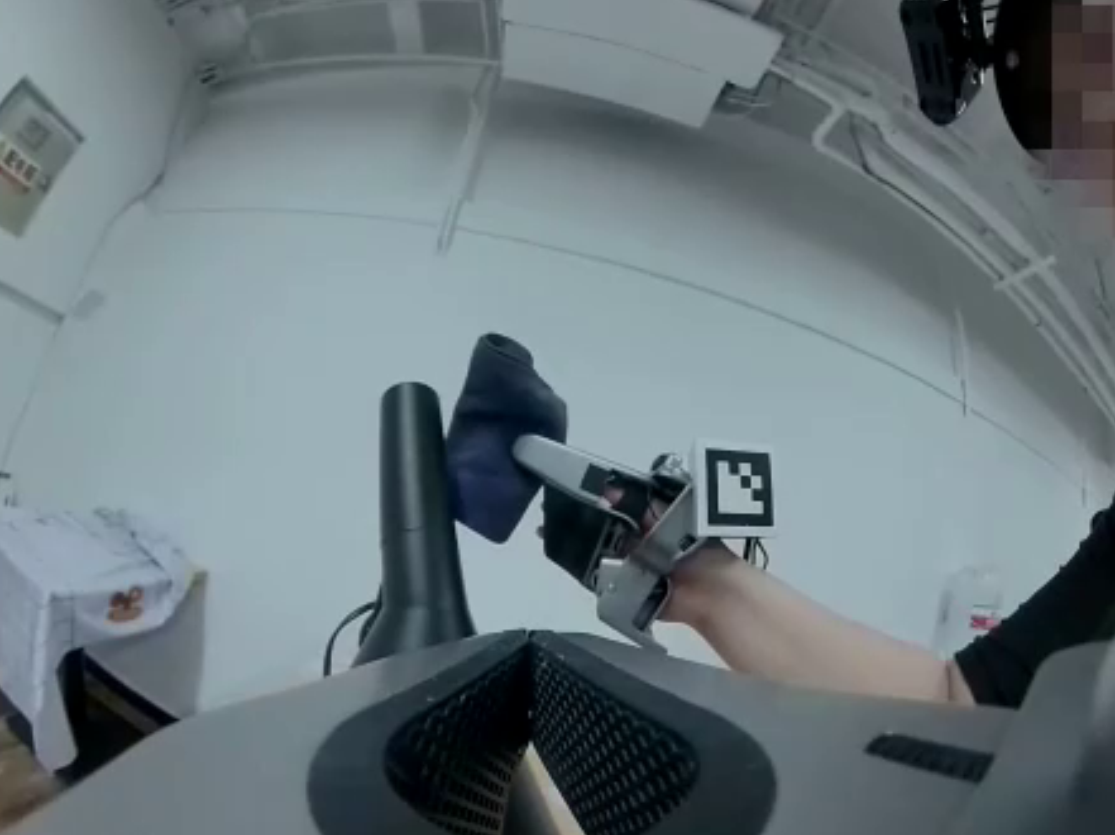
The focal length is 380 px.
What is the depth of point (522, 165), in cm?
140.6
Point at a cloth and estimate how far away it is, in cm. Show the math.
Position in the image: (504, 403)
Opposite edges: (474, 529), (532, 354)
Apparent size = sqrt((532 - 474)^2 + (529 - 354)^2) = 184 px
True size: about 13.8 cm
Distance = focal length * true size / apparent size = 380 * 13.8 / 184 = 28.5 cm
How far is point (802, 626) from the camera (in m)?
0.21
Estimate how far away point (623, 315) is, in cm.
129.1
